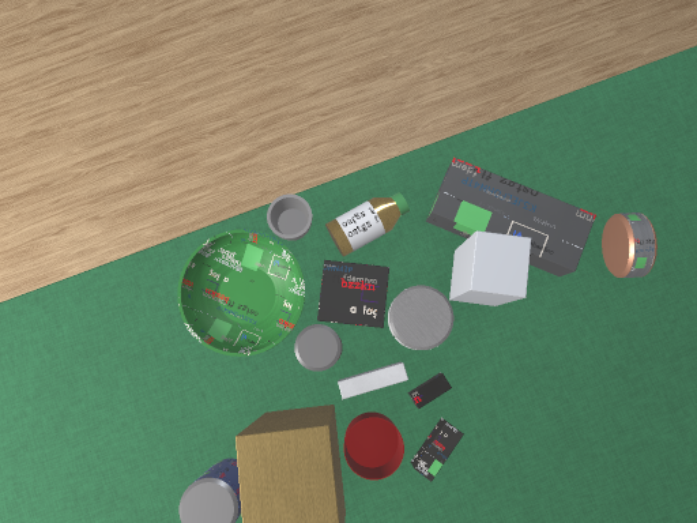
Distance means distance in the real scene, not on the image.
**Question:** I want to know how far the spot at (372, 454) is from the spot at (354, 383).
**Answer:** 4.2 in

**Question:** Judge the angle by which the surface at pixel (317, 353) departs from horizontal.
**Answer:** 0°

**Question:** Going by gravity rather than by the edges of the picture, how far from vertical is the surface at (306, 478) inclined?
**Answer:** 90°

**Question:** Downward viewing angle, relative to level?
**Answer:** 82°

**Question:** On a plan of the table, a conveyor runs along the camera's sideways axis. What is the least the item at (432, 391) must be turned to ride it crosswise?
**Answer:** 59°

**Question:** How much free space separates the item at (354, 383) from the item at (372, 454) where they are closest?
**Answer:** 1.1 in

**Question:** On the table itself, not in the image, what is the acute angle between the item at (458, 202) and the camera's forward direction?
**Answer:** 67°

